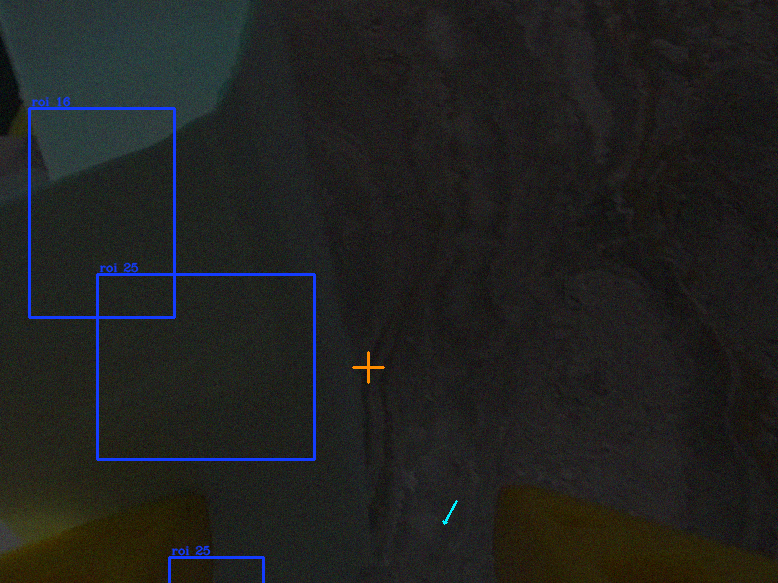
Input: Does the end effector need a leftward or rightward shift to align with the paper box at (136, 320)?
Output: left
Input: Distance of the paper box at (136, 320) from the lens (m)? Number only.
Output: 0.075
